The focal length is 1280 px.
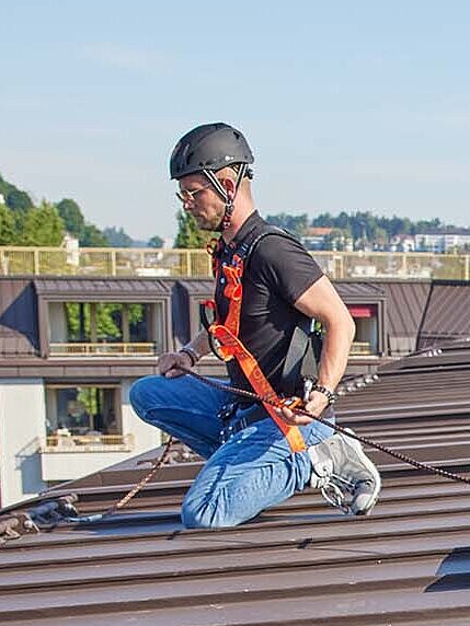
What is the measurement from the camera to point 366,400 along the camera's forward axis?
1081cm

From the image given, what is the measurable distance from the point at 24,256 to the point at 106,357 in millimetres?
3922

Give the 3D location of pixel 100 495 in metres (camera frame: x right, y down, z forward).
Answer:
(-0.75, 1.02, 7.08)

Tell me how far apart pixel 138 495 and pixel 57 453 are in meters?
29.8

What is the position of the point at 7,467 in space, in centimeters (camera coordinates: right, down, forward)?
(-660, 448, 3668)

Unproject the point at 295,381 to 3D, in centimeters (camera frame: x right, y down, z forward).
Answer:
(27, 31, 582)

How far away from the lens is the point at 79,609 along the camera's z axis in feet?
14.4

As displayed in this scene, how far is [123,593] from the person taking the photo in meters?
4.59

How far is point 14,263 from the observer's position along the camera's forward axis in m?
38.3

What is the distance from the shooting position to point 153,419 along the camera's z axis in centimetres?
664

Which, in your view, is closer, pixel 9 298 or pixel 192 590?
pixel 192 590

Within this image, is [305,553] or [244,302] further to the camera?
[244,302]

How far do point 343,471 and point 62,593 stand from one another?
1.51 m

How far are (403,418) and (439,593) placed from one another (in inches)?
188

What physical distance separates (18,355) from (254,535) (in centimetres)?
3253

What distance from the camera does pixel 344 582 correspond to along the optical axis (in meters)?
4.32

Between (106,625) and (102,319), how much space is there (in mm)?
42941

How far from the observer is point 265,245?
5762mm

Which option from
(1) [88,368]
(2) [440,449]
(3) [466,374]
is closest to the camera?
(2) [440,449]

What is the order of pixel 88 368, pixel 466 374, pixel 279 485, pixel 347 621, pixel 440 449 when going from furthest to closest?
pixel 88 368, pixel 466 374, pixel 440 449, pixel 279 485, pixel 347 621

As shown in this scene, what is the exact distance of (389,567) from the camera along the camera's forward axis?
14.8 ft

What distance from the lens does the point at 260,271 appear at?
5.78 m
